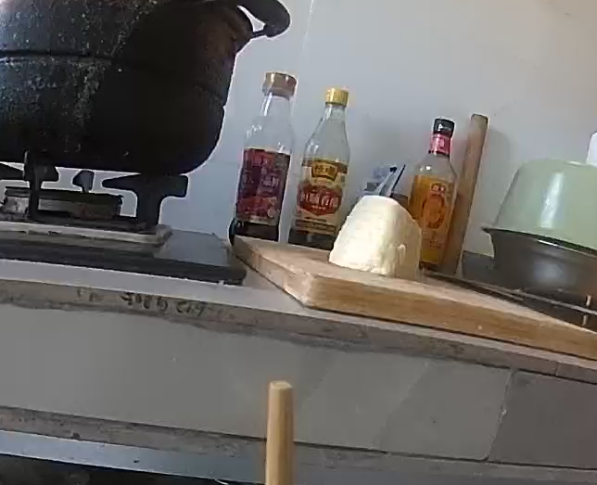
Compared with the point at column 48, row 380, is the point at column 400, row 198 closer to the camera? no
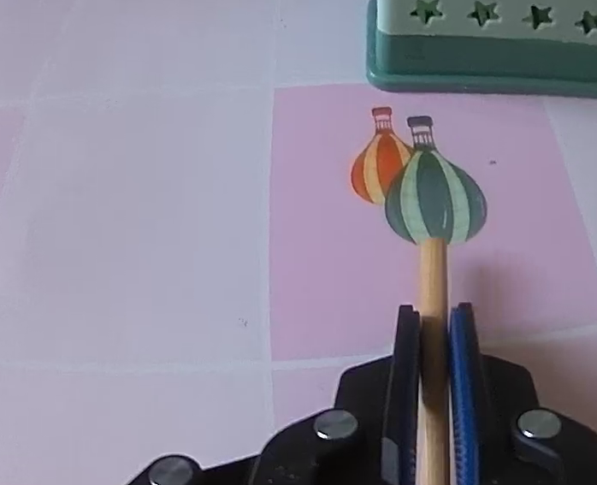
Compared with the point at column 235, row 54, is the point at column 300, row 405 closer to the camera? yes
